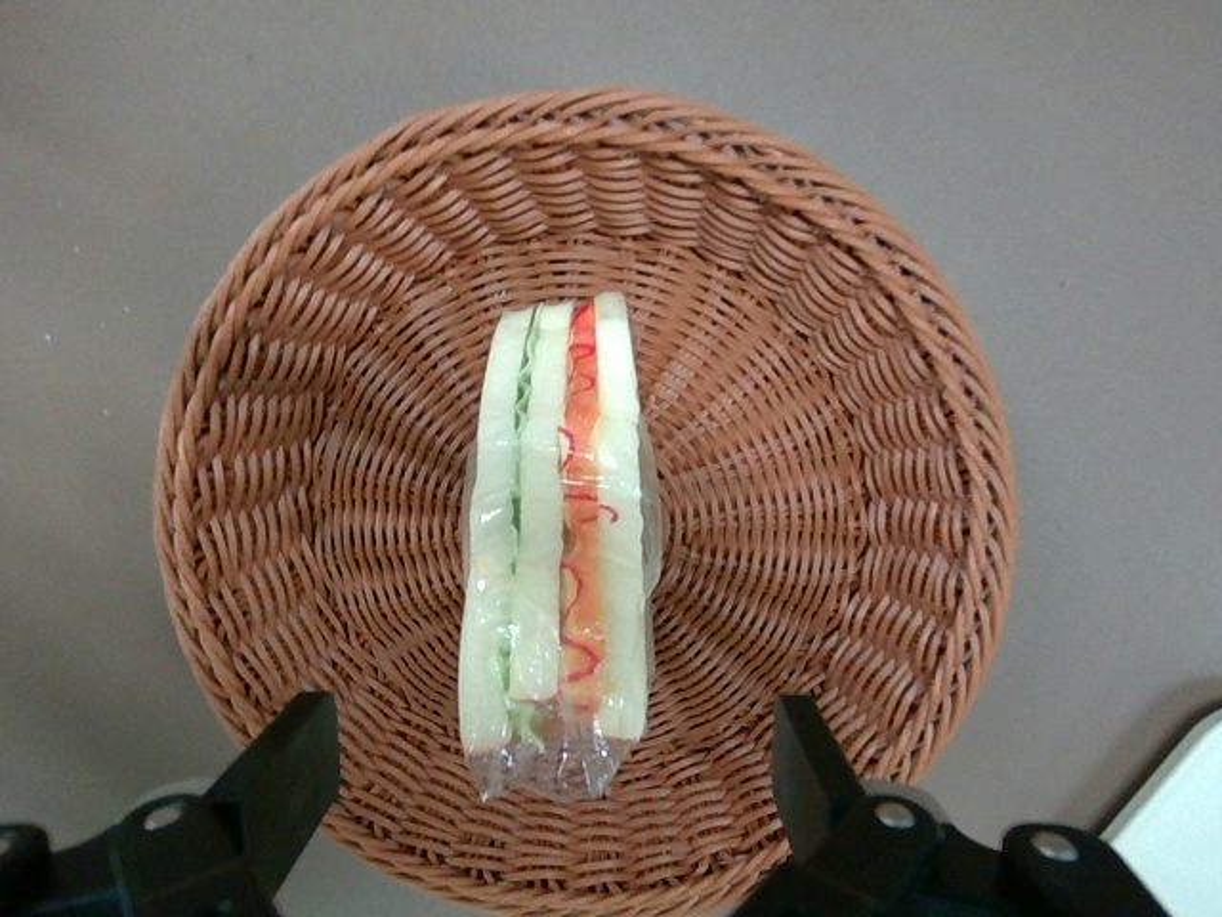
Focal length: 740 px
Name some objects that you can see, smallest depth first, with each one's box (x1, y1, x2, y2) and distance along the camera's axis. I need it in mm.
1. wrapped sandwich: [458, 294, 661, 799]; 205 mm
2. brown wicker basket: [157, 90, 1016, 915]; 281 mm

